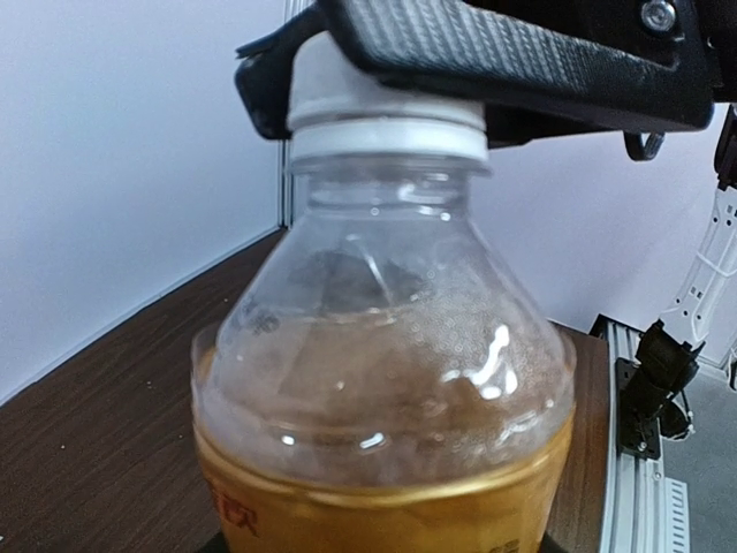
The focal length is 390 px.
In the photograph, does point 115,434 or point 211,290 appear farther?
point 211,290

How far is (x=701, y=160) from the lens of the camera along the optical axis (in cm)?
46.5

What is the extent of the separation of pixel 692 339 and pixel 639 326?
0.328m

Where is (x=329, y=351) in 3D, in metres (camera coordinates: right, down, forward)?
(-0.007, 0.009, 0.055)

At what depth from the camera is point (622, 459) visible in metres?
0.400

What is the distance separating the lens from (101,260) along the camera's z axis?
475 millimetres

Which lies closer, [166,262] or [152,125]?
[152,125]

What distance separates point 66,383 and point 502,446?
56.8cm

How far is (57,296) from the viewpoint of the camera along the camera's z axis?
415mm

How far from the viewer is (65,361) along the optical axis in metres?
0.425

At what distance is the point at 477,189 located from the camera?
25.78 inches

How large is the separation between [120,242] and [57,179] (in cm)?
14.8

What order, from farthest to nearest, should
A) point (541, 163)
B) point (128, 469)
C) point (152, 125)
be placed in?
1. point (541, 163)
2. point (152, 125)
3. point (128, 469)

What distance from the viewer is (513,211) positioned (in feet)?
2.121

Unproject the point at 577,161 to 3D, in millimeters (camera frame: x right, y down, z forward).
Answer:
(330, -210, 563)

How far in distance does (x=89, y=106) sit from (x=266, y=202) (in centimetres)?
45.6

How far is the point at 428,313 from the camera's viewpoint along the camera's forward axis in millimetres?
56
